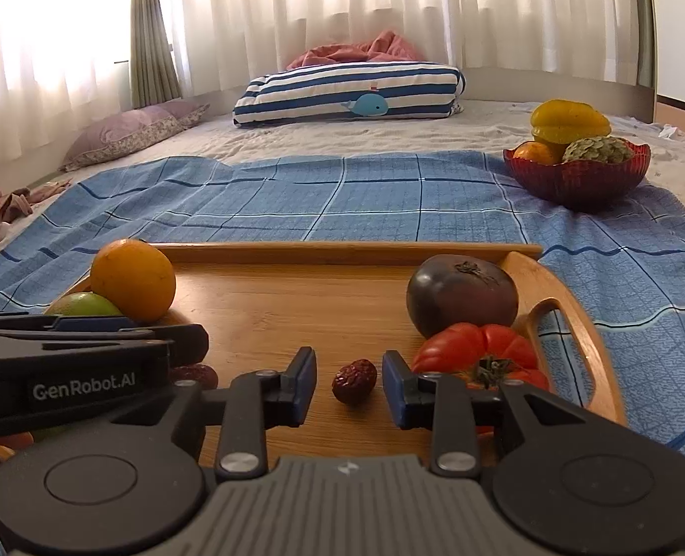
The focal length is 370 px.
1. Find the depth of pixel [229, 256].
32 cm
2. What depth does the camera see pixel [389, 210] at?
41 cm
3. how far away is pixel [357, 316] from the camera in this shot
24 cm
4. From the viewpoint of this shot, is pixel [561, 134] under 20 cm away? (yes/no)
no
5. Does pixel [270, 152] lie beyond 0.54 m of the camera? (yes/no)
yes
